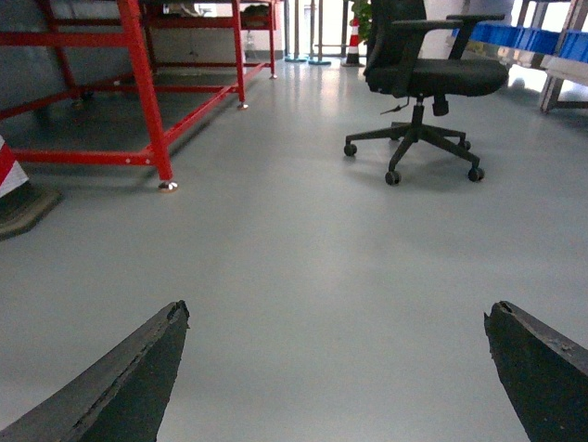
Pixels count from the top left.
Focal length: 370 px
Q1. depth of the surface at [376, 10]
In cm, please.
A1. 149.0 cm

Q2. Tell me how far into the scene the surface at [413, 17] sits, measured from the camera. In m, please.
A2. 1.616 m

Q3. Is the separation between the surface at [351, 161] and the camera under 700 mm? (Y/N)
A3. N

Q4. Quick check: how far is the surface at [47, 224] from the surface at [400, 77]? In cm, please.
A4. 138.0 cm

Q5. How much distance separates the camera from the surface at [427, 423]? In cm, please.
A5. 66.1 cm

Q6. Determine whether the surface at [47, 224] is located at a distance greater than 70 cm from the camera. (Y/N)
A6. Y

